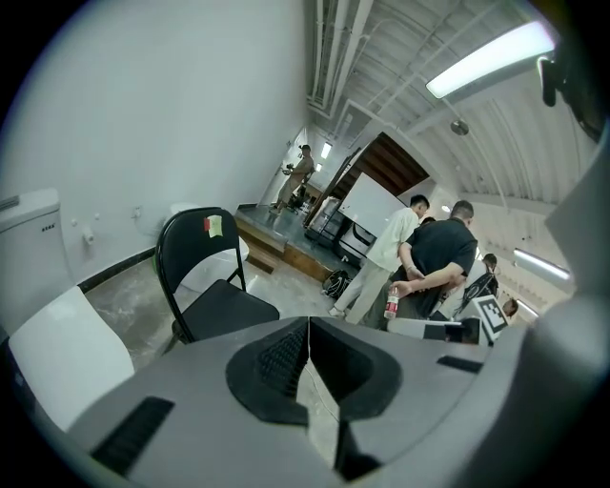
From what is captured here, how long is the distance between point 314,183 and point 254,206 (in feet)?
10.984

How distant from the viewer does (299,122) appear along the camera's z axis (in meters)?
2.270

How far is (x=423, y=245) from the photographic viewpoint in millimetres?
749

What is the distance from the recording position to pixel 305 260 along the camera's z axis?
87.77 inches

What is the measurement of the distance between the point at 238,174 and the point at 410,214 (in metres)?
2.034

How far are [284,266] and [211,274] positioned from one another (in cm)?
128.3

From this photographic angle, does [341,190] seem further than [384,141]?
Yes

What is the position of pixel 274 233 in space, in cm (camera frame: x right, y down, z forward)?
(-52.7, -17.7, 227.7)

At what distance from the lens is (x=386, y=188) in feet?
9.634

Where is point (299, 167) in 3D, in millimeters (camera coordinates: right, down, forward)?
(-185, -1800, 3091)

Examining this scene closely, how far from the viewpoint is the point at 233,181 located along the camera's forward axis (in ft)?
5.292

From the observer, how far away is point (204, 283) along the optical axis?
36.32 inches

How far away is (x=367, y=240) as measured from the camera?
121.22 inches

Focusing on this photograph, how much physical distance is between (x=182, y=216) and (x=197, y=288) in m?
0.867

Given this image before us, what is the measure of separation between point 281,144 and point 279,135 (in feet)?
0.940

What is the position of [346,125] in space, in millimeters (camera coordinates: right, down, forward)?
(724, -2248, 2198)

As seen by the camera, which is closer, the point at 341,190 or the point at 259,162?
the point at 259,162

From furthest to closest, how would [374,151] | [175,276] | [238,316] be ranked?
[374,151] > [238,316] > [175,276]

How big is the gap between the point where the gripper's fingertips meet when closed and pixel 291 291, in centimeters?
168.4

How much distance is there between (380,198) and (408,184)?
0.949 m

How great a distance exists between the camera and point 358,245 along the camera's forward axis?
3101 millimetres

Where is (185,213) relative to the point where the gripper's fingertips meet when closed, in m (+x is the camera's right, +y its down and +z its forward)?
(-0.366, -0.145, 0.233)

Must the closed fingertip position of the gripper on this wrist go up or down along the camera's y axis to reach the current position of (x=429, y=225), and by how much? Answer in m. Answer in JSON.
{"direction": "up", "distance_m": 0.184}

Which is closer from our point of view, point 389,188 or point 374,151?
point 374,151

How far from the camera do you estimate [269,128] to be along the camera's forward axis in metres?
1.543

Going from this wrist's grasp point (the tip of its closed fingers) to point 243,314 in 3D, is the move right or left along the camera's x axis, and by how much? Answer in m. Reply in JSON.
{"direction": "left", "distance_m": 0.317}

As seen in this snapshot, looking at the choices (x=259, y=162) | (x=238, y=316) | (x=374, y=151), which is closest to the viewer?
(x=238, y=316)
